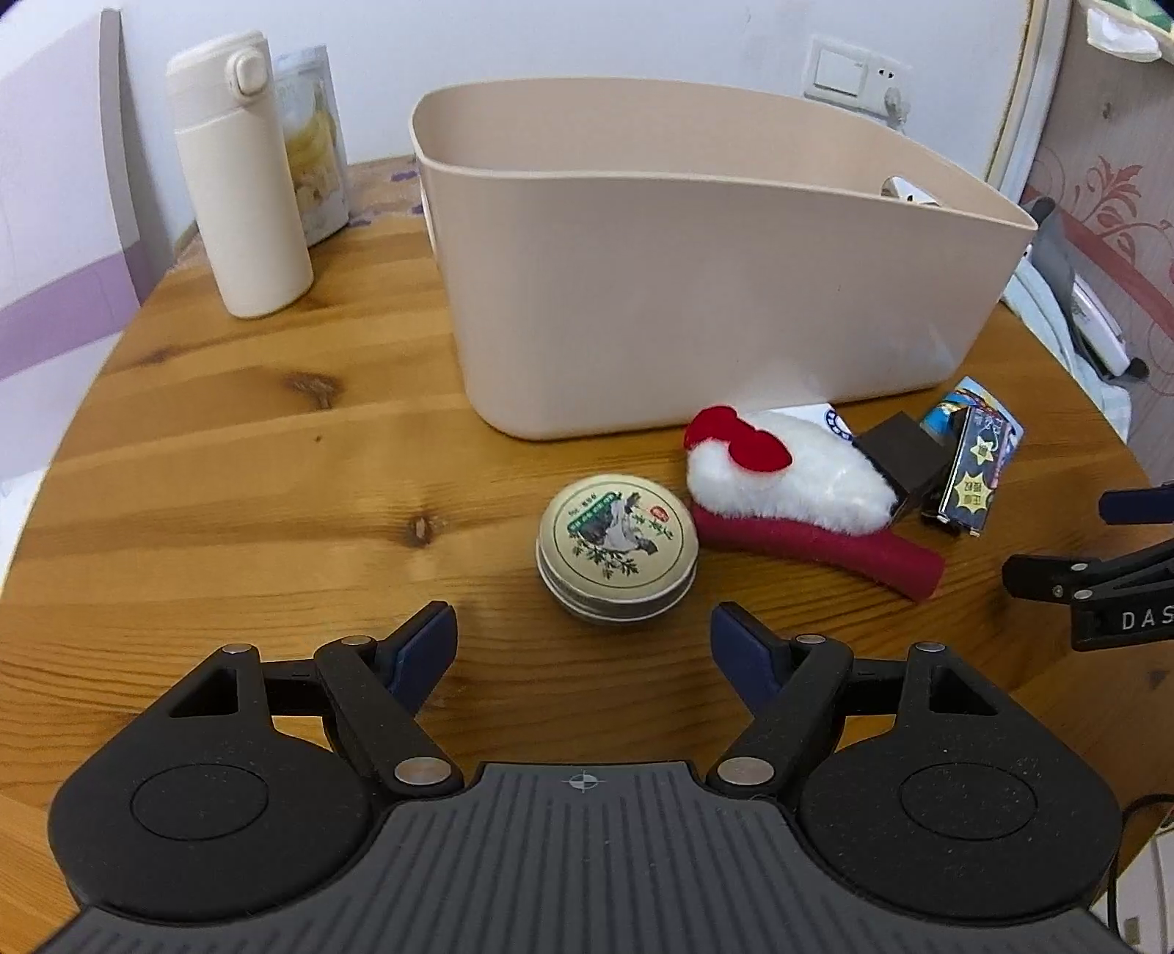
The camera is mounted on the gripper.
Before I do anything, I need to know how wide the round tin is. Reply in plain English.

From the image, the width of the round tin is estimated at 2.1 inches.

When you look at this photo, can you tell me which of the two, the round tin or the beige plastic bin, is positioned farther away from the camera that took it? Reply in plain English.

Given the round tin and the beige plastic bin, the farther one from the lens is the round tin.

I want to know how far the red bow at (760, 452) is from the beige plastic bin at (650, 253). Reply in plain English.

The direct distance between the red bow at (760, 452) and the beige plastic bin at (650, 253) works out to 2.7 inches.

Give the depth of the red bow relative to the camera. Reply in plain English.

Relative to the camera, the red bow sits at a depth of 6.2 inches.

